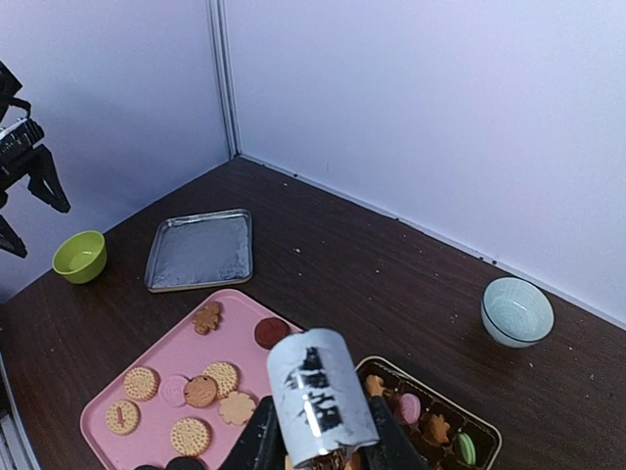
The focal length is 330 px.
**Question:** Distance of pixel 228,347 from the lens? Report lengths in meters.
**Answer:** 0.413 meters

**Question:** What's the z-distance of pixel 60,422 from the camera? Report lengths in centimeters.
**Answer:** 29.9 centimeters

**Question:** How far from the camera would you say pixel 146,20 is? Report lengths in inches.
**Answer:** 20.8 inches

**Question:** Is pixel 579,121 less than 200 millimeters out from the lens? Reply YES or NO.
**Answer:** NO

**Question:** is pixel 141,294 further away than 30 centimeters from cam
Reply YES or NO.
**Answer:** YES

